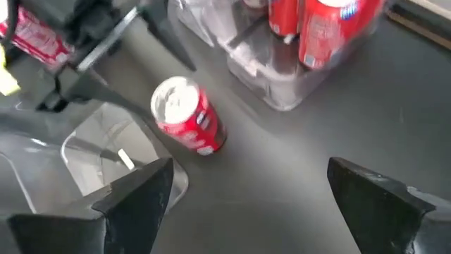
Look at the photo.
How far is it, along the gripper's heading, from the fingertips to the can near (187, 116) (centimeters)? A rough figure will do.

Around 13cm to go.

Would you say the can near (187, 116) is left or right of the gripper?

left

